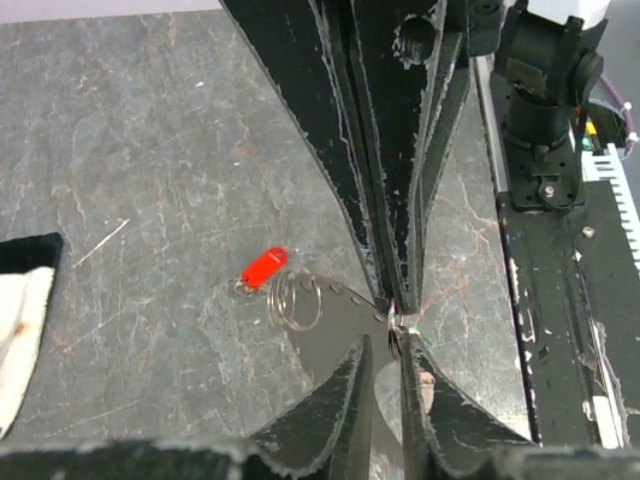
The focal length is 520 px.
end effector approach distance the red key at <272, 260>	24.3 cm
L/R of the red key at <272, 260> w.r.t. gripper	left
